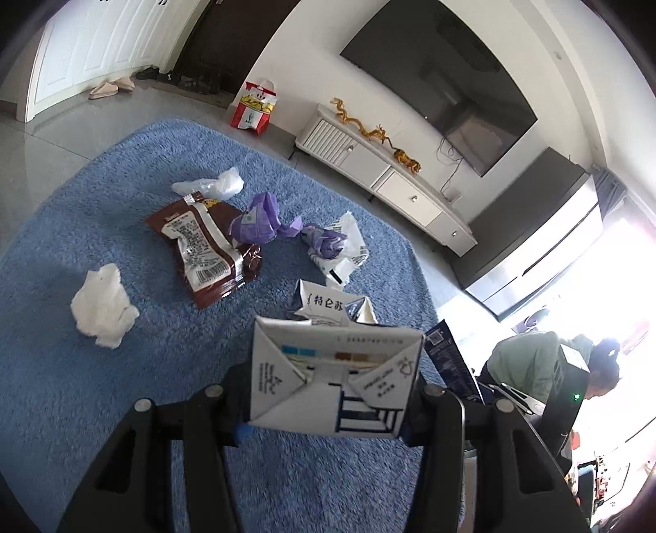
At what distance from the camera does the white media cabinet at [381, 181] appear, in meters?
Its depth is about 1.665 meters.

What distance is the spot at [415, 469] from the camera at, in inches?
That's 8.3 inches.

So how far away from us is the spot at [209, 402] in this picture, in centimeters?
It's 7.0 centimeters away.

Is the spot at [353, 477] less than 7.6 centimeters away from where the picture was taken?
No

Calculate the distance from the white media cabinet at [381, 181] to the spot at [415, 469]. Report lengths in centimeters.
Around 173.5 centimeters, point to point.

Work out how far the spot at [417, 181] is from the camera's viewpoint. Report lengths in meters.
I'd say 1.672 meters.

